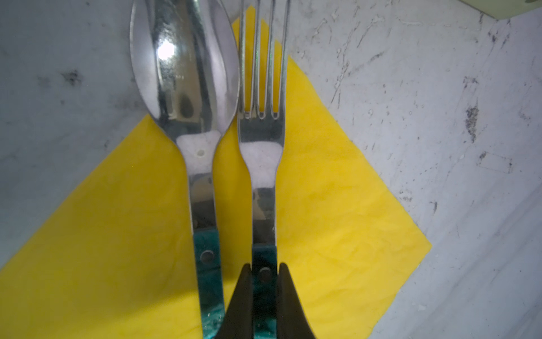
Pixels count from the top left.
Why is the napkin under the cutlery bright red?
It isn't red; the napkin under the cutlery is yellow.
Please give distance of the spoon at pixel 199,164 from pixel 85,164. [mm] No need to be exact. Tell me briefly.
Looks like 49 mm.
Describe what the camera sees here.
A metal spoon and a fork lie side by side on a yellow napkin, which rests on a scuffed pale grey surface. Dark gripper fingers reach in from the bottom edge near the fork's handle, and part of a pale object shows in the top right corner.
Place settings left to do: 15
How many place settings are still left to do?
15 place settings
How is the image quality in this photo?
Slightly soft, with dim edges
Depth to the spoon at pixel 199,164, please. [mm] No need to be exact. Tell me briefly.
Roughly 88 mm from the viewpoint.
